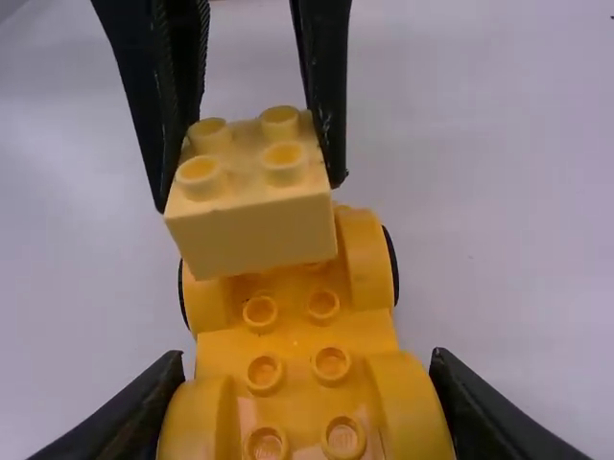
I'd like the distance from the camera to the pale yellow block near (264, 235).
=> ~7.8 centimeters.
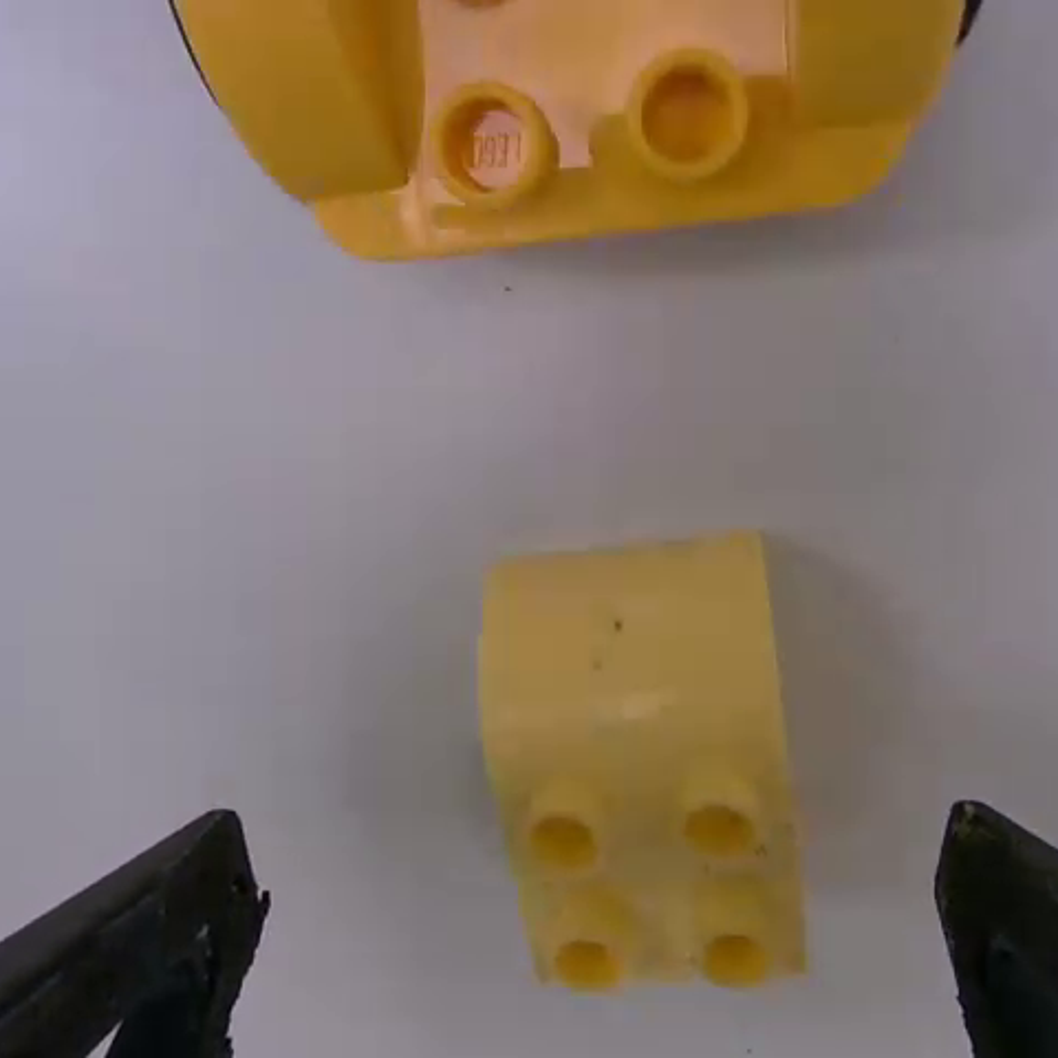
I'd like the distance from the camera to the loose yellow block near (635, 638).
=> ~8.4 centimeters.
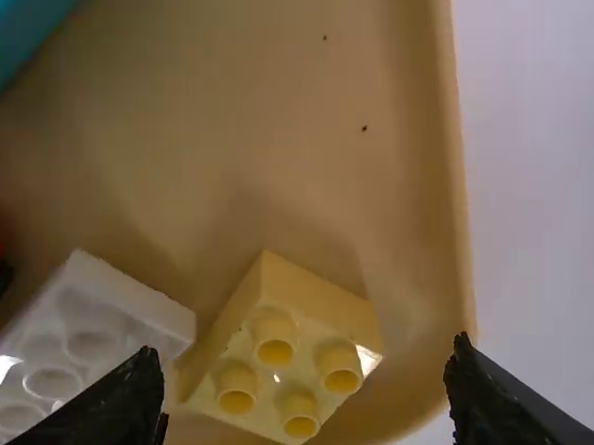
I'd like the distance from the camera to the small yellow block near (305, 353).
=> ~9.3 centimeters.
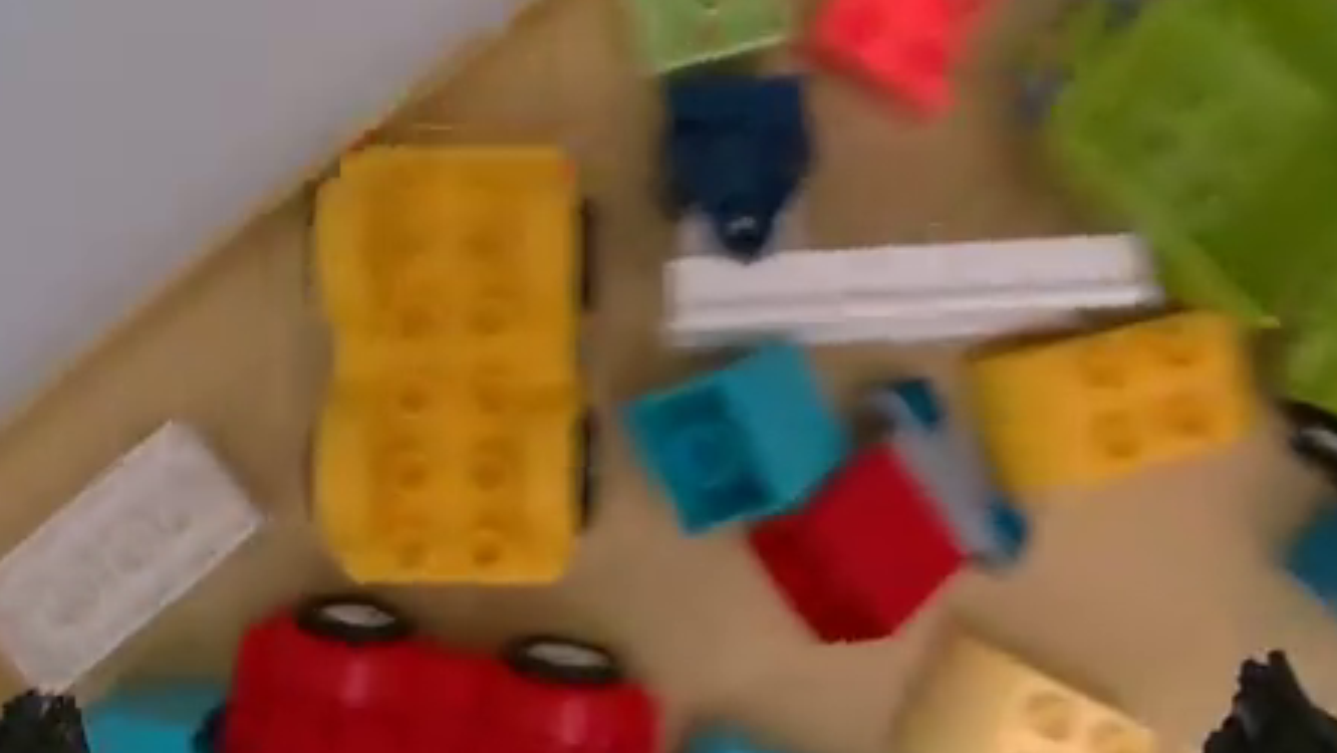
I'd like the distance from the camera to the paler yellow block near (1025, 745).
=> ~26.5 centimeters.
